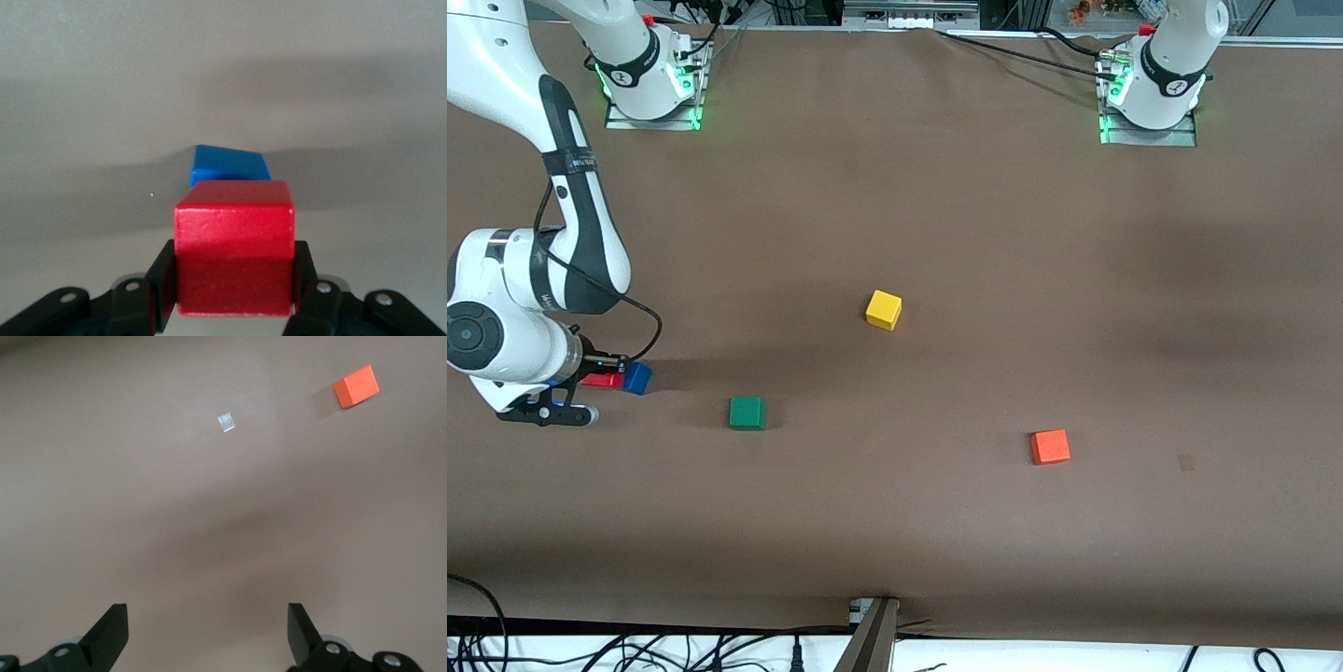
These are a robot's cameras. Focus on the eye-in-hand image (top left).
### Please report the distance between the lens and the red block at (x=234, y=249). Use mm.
It's about 141 millimetres away.

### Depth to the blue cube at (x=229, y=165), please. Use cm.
Around 21.6 centimetres.

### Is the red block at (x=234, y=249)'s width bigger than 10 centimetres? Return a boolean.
False

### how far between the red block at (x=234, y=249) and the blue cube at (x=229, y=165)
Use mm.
Close to 81 millimetres.

